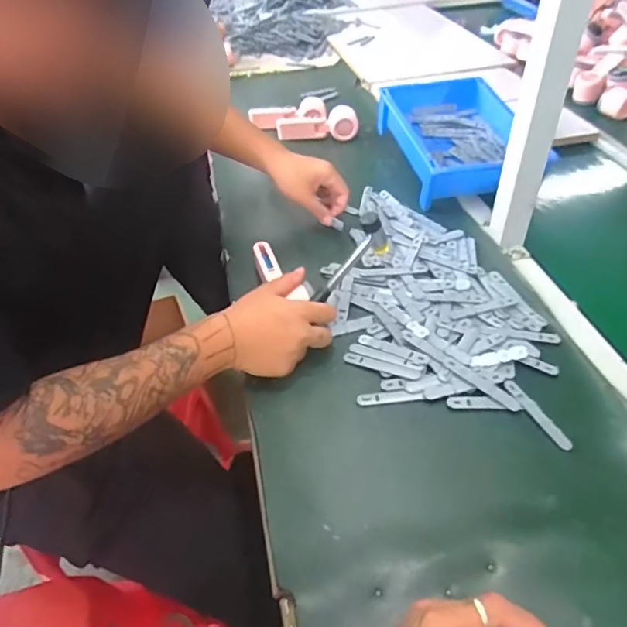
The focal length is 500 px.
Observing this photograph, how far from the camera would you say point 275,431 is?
54.3 cm

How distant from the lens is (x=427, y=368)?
59.0 cm

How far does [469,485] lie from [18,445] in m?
0.418

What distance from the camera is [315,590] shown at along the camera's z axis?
1.444 feet

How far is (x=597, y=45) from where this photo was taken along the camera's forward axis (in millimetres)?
1230

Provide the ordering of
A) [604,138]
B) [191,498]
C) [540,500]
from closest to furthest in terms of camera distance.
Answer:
[540,500]
[191,498]
[604,138]

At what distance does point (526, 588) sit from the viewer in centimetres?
43.1

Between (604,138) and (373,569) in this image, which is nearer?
(373,569)

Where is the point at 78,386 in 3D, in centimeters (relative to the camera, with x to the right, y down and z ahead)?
(-21.6, 6.7, 46.4)

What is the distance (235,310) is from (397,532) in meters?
0.286

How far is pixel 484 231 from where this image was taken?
2.594 ft

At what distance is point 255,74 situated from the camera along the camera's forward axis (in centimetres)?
134.7

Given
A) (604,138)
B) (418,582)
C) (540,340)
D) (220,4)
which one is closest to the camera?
(418,582)

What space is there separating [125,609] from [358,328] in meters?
0.702

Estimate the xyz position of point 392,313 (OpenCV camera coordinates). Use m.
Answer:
(0.102, 0.001, 0.656)

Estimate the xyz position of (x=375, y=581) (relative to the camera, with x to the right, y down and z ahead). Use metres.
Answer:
(0.054, 0.235, 0.442)

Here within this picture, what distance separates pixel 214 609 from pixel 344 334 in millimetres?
494

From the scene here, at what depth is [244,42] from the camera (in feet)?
4.872

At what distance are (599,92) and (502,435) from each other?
920 millimetres

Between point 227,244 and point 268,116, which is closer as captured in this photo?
point 227,244

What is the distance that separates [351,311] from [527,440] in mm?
262

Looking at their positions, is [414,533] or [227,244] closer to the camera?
[414,533]

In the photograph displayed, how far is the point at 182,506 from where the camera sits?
733 mm
